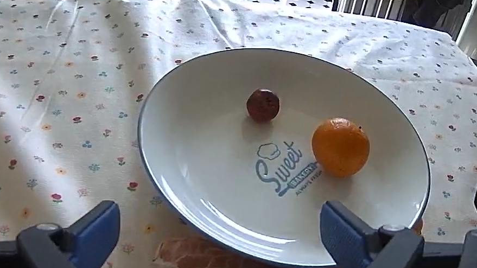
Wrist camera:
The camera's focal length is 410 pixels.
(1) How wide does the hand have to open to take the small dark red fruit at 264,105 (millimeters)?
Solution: It's about 26 mm across.
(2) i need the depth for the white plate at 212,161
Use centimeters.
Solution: Approximately 28.2 cm.
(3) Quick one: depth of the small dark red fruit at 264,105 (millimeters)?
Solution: Close to 316 mm.
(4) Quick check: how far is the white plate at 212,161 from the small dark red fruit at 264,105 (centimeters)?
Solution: About 6.6 cm apart.
